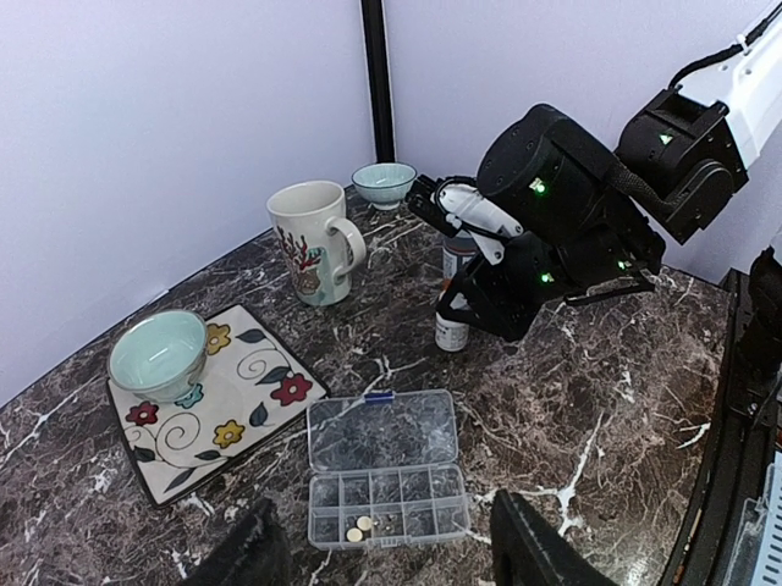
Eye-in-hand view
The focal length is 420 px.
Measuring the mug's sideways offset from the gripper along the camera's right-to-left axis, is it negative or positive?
Positive
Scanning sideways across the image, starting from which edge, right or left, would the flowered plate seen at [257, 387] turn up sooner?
Left
